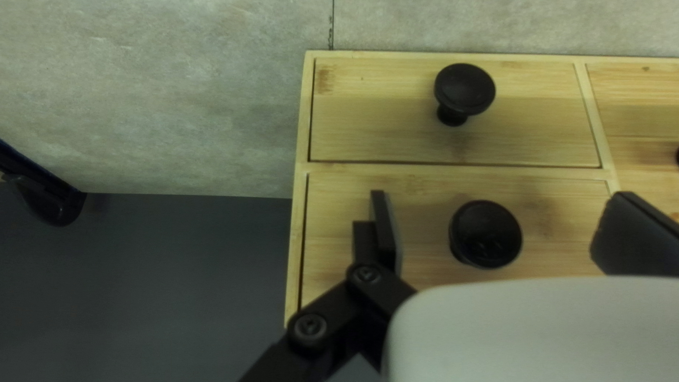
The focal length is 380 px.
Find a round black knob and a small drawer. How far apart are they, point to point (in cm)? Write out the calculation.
Round black knob: at (463, 84), depth ≈ 19.0 cm
Small drawer: at (376, 125), depth ≈ 20.7 cm
Gap in the image plane ≈ 4.6 cm
Depth gap = 20.7 − 19.0 = 1.7 cm
Distance = √(gap in the image plane² + depth gap²) = √(4.6² + 1.7²) = 4.9 cm
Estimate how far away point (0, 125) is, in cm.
32.6
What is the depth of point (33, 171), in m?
0.391
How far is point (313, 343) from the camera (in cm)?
9.2
